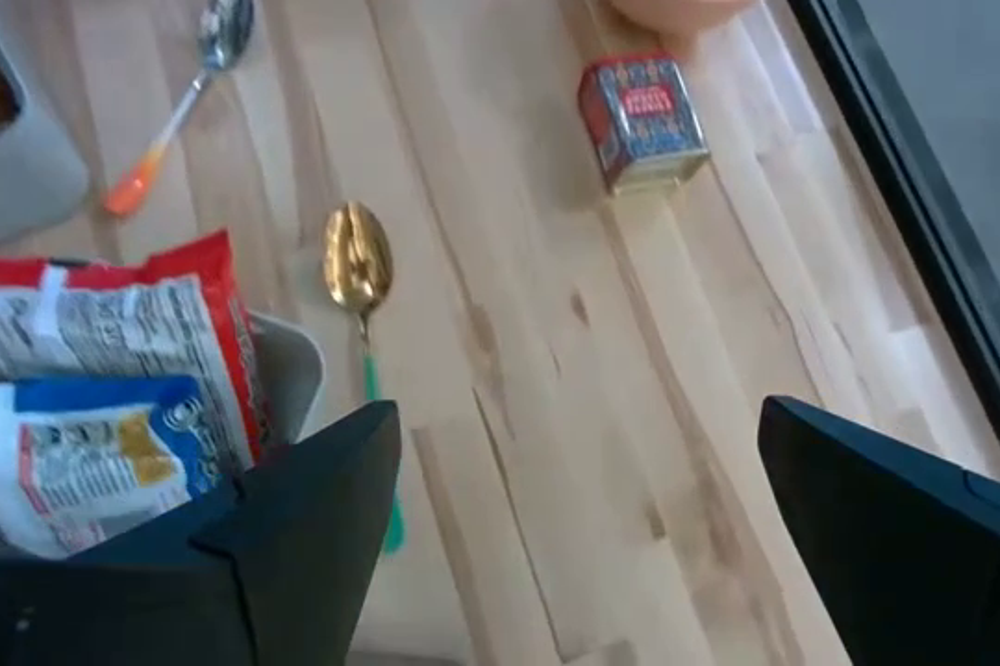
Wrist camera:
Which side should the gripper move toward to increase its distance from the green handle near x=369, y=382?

right

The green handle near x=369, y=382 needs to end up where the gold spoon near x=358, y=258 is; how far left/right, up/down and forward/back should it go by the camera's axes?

left 0.5 centimetres, up 7.3 centimetres, back 0.4 centimetres

